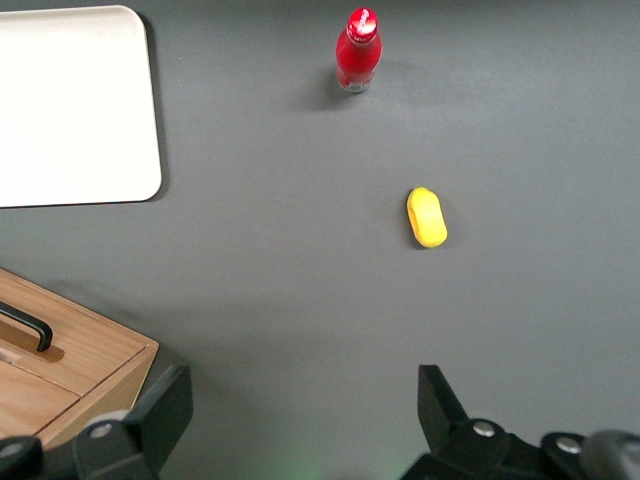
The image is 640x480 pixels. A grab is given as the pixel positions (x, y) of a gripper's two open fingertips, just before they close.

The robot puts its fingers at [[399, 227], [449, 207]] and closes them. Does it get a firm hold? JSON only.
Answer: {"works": true}

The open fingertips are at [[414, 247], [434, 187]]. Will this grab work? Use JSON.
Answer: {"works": true}

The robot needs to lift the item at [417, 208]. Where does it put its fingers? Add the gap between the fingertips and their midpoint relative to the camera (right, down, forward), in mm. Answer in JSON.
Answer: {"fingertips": [[402, 223], [445, 211]], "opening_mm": 60, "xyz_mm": [137, -32, 533]}

